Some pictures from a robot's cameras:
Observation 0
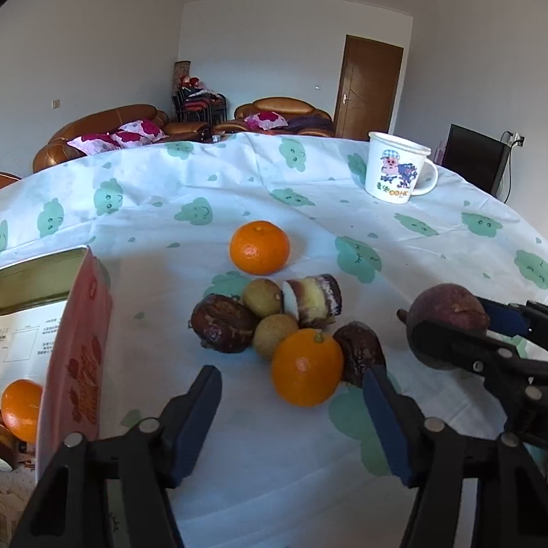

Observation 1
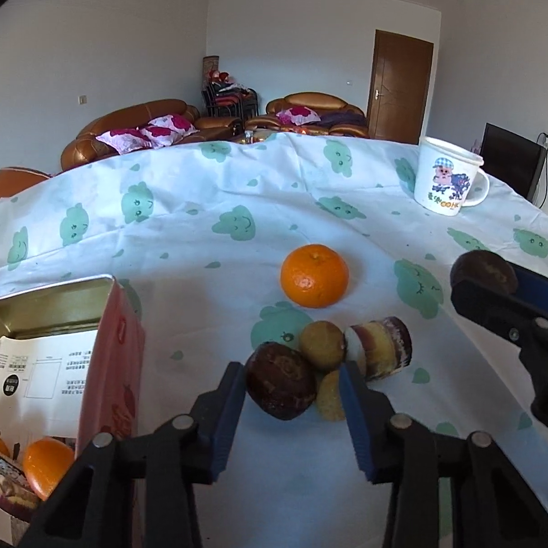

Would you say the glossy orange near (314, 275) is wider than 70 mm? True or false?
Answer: false
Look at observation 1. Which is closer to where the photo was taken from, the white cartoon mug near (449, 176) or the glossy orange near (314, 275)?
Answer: the glossy orange
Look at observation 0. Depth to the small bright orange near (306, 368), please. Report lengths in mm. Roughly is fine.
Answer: 123 mm
